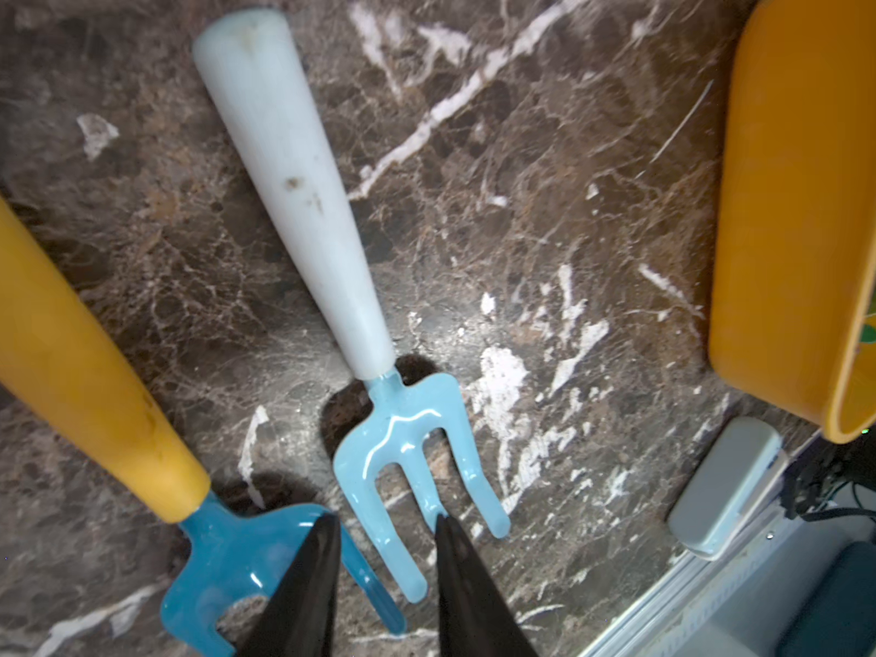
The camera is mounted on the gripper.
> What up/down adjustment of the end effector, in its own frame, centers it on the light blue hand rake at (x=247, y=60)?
10.2 cm up
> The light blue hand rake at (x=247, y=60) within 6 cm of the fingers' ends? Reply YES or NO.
NO
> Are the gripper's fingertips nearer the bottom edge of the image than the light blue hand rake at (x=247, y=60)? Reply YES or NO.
YES
